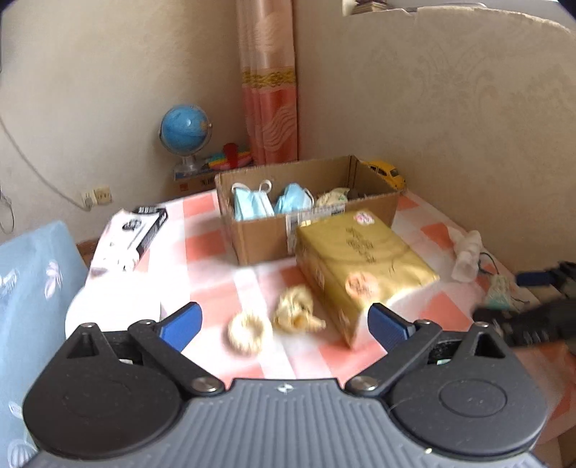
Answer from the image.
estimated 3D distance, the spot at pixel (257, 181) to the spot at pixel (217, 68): 93.6 centimeters
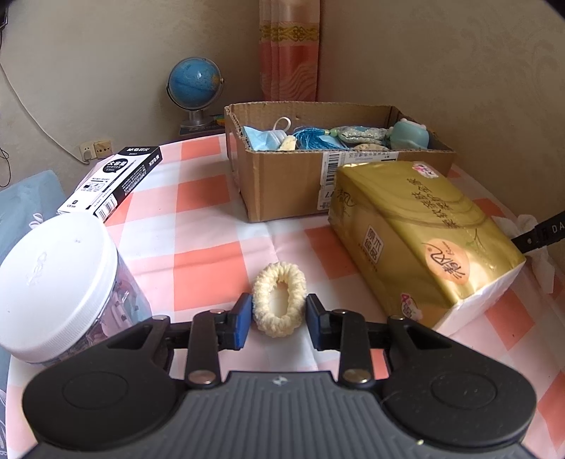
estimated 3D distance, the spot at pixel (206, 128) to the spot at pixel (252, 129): 75.2 centimeters
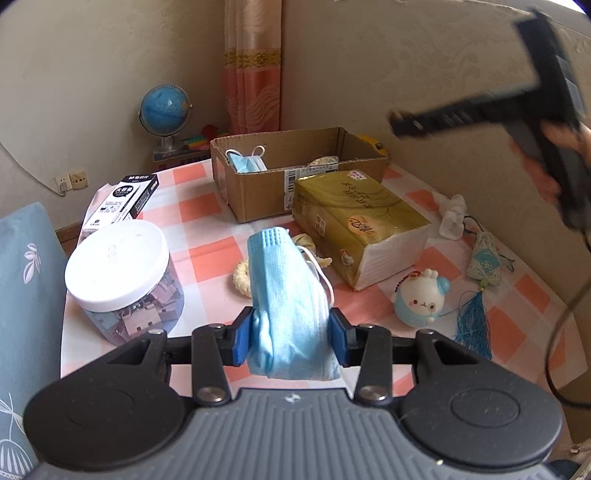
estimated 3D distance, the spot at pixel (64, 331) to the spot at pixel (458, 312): 40.6 centimeters
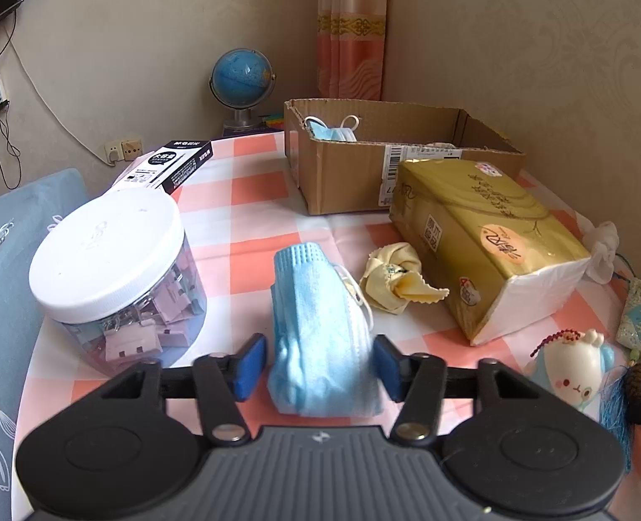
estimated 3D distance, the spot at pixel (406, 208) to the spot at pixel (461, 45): 47.7 centimeters
